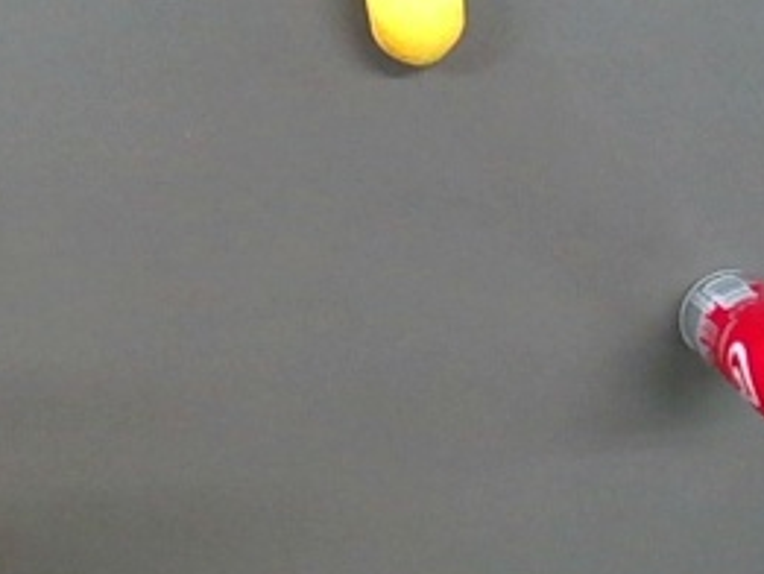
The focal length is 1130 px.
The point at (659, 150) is 0 millimetres above the tabletop.
